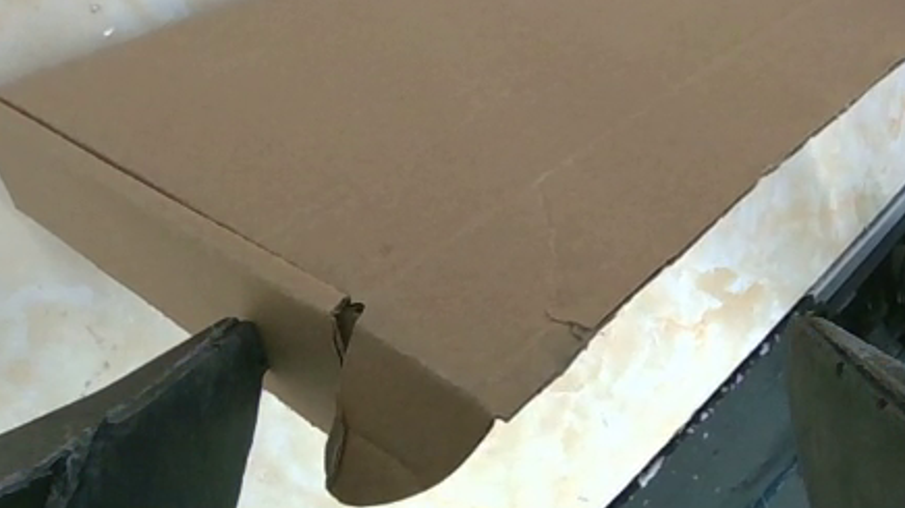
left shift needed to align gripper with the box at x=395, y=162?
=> yep
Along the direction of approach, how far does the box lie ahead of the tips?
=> 3.2 centimeters
